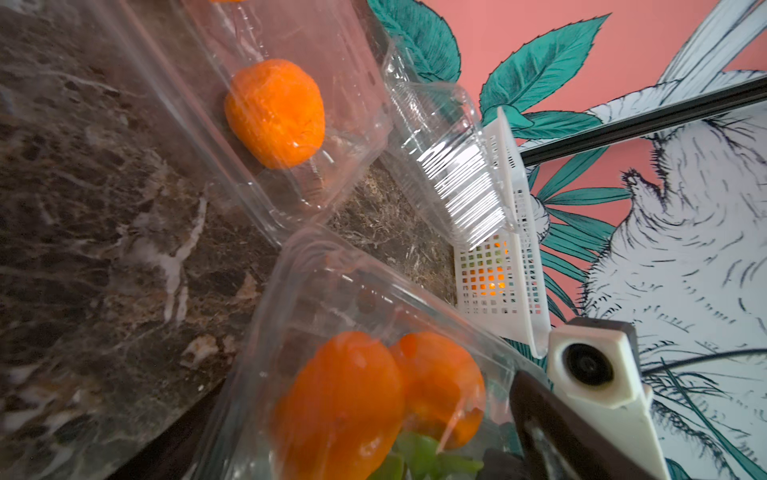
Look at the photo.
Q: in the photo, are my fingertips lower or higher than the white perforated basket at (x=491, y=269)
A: Lower
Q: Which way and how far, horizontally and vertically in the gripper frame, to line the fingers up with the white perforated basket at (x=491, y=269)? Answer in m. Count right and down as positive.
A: [0.164, 0.128]
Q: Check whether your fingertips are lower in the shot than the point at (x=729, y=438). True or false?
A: False
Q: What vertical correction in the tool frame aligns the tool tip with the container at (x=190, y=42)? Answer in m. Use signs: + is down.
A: -0.109
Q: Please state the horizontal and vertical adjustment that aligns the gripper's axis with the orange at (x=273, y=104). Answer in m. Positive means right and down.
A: [-0.055, -0.080]
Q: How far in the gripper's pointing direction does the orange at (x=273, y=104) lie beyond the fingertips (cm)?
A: 9.4
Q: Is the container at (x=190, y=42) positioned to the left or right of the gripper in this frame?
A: left
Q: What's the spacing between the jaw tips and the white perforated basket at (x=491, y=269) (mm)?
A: 332
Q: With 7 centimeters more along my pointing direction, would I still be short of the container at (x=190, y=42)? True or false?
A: True
